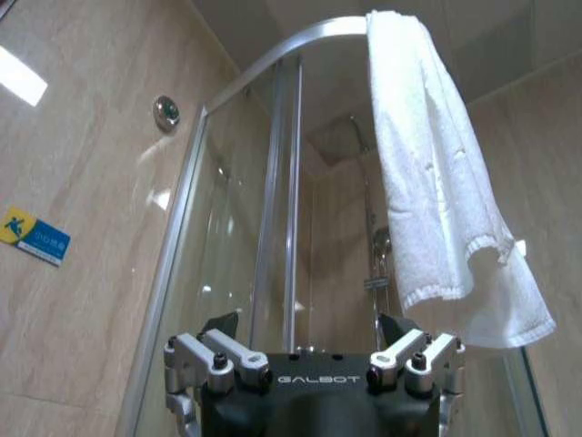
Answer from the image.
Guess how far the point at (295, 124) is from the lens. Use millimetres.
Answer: About 849 mm.
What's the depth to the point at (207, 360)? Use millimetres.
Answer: About 134 mm.
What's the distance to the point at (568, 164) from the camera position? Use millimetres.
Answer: About 1168 mm.
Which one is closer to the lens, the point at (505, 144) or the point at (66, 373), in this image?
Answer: The point at (66, 373).
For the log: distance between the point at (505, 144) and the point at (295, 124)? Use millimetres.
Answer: About 1075 mm.
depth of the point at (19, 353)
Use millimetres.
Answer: About 588 mm.
